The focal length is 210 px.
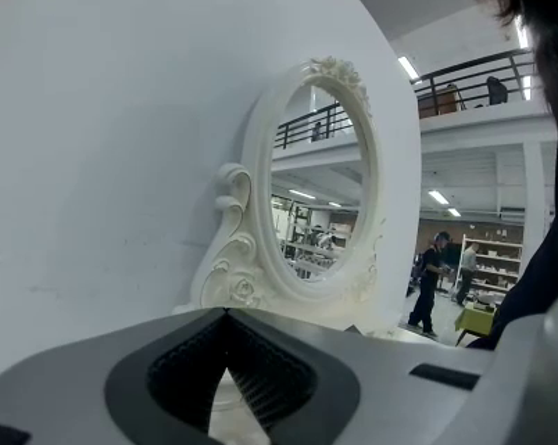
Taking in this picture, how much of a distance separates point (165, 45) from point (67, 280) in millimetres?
516

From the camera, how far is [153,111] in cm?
31.4

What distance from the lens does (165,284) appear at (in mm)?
366

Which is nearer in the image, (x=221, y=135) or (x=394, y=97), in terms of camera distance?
(x=221, y=135)

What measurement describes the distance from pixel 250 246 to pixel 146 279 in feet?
0.702

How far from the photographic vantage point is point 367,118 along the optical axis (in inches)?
24.95

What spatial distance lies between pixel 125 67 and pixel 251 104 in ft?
0.935

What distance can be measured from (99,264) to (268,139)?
0.404 meters

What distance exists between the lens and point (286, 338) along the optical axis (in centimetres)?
7.3

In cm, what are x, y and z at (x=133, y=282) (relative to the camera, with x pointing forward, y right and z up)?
(32.7, -26.6, -12.0)

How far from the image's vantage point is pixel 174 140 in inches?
13.64

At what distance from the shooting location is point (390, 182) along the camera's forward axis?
86.5cm

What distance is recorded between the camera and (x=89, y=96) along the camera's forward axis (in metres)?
0.235

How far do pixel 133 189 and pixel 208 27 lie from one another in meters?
0.423

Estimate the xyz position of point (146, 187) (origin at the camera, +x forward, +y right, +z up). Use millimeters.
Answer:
(326, -239, 62)

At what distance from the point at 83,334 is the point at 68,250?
0.175m

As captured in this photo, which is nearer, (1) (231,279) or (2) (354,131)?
(1) (231,279)

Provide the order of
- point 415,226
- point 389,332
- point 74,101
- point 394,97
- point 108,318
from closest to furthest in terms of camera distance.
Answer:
point 74,101, point 108,318, point 389,332, point 394,97, point 415,226

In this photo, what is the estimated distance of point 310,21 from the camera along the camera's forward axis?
54.0 cm

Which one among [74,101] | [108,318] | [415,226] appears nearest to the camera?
[74,101]

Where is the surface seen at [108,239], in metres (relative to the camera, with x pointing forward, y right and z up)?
(0.294, -0.297, -0.036)

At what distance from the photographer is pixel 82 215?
10.26 inches

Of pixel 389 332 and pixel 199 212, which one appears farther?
pixel 389 332
